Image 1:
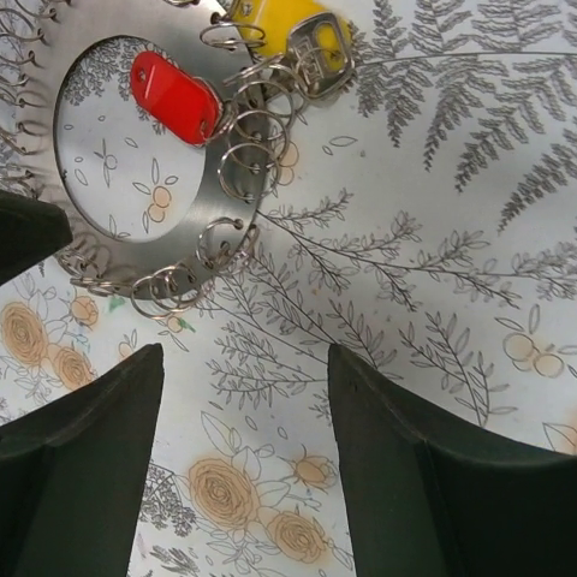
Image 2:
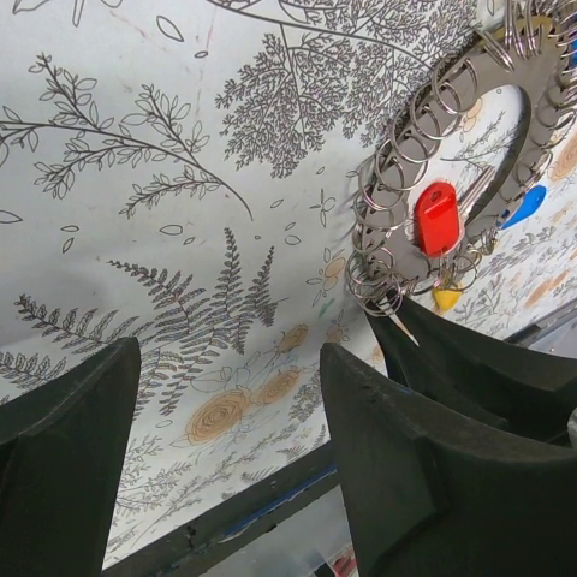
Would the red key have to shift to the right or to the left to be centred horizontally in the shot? Left.
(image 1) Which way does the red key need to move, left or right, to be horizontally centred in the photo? Right.
